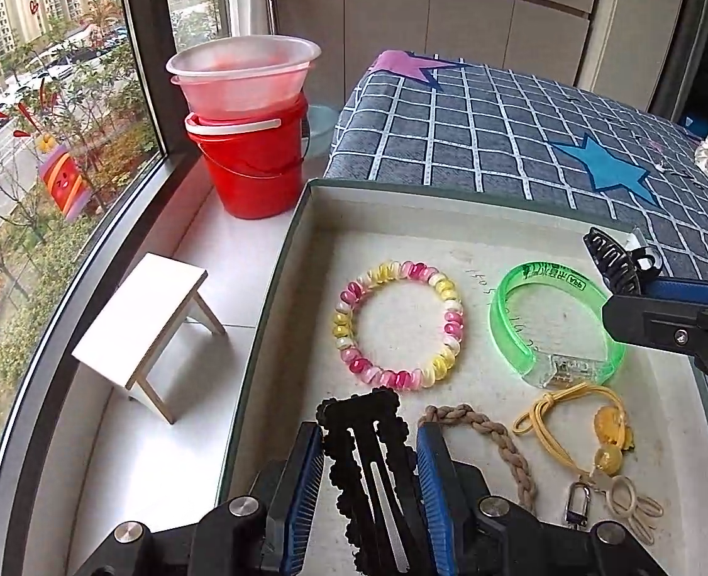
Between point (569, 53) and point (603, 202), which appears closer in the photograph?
point (603, 202)

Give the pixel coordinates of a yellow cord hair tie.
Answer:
[586,426]

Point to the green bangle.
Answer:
(555, 332)

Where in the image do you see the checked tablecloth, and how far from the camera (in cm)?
(524,124), 36.3 cm

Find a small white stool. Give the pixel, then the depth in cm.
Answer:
(146, 325), 64.1 cm

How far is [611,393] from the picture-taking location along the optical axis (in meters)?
0.15

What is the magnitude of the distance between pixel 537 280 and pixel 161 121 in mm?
1143

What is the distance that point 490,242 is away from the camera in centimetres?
22.5

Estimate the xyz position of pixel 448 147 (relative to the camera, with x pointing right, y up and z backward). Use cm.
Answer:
(7.9, 12.3, -31.3)

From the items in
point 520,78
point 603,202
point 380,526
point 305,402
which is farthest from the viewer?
point 520,78

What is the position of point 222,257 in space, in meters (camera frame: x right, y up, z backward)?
(-0.368, 0.090, -1.049)

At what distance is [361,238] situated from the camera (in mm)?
228

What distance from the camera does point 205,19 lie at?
1040 mm

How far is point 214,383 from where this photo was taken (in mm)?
785

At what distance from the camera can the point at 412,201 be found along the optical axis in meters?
0.22

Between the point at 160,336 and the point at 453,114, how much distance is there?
0.59 m

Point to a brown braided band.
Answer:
[498,439]

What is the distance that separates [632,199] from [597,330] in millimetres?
188

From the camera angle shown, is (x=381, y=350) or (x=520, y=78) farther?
(x=520, y=78)

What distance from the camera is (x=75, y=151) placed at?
672mm

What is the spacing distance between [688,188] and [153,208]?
43.61 inches

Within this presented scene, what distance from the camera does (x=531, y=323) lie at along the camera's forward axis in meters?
0.19

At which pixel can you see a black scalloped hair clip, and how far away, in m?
[379,495], 0.116 m
